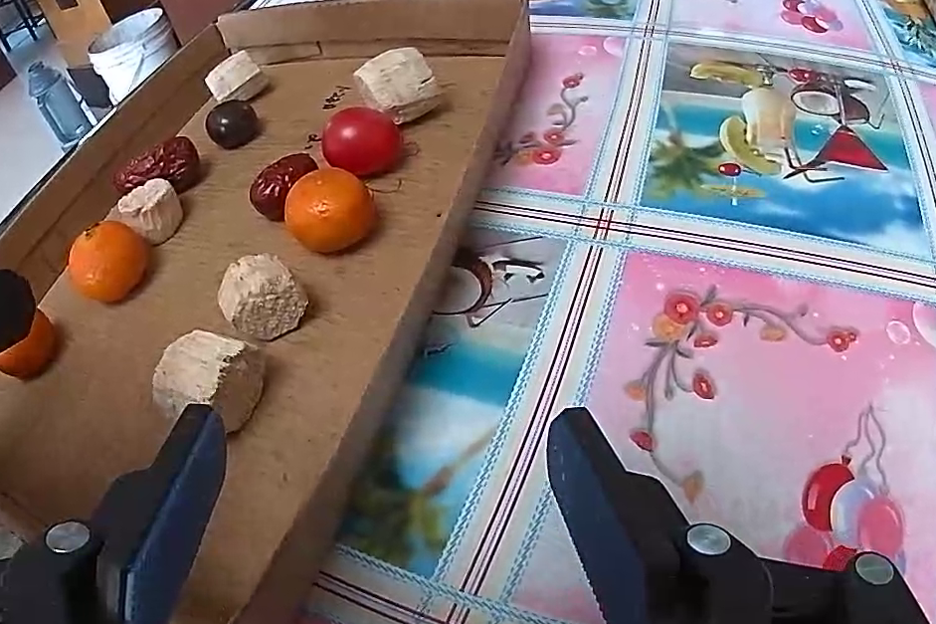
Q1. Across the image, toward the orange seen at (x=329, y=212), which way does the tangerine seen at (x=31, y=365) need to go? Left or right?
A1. Right

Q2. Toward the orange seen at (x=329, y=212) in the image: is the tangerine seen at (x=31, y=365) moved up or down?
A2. Up

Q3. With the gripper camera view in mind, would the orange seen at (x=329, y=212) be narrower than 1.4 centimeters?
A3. No

